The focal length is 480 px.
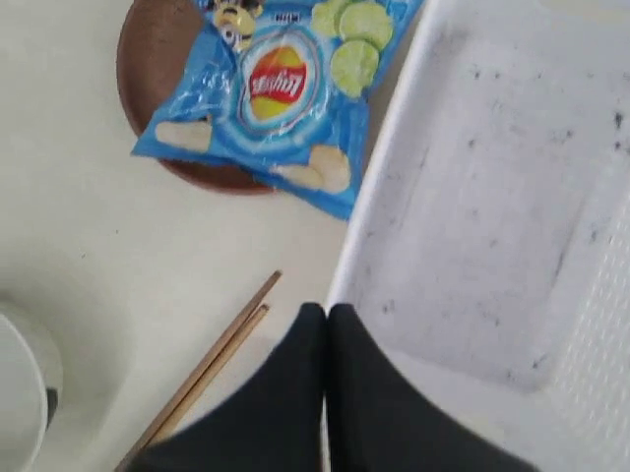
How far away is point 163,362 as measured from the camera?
1.029 feet

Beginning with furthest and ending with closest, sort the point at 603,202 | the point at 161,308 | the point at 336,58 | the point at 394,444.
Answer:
the point at 161,308 > the point at 603,202 > the point at 336,58 > the point at 394,444

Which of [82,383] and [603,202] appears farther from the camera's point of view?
[82,383]

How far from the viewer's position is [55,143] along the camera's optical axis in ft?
1.023

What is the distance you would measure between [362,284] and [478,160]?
10.1cm

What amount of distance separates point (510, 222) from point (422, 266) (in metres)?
0.057

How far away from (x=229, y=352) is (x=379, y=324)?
0.096 meters

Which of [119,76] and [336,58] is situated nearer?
[336,58]

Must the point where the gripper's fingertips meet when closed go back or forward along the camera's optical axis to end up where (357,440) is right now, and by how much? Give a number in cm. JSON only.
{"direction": "back", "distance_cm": 5.8}

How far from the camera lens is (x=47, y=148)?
0.313 metres

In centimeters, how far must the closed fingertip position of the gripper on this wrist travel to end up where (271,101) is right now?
15.5

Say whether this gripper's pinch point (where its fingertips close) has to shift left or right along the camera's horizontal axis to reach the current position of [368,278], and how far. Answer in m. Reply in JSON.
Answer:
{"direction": "right", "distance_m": 0.032}

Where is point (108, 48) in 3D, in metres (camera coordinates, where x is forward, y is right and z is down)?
(0.305, -0.128, -0.104)

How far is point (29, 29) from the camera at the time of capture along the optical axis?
31.0 centimetres

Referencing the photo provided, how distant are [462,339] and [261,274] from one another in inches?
5.03

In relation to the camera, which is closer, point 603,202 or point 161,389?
point 603,202

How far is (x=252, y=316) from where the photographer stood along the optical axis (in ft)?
1.003

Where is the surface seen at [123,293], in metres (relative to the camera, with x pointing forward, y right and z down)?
(0.313, -0.122, 0.050)

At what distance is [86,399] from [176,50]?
232 mm

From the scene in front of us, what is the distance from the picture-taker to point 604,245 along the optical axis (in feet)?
0.928

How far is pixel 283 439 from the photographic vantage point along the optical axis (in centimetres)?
6.2

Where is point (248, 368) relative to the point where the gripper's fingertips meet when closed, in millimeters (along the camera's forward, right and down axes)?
(188, -43, 63)

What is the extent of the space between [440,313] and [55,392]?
230 mm

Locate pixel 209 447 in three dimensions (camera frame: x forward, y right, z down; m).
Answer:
(0.059, -0.013, 0.028)

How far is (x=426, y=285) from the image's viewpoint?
0.961ft

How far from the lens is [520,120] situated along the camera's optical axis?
283mm

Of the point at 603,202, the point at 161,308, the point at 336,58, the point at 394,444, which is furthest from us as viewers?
the point at 161,308
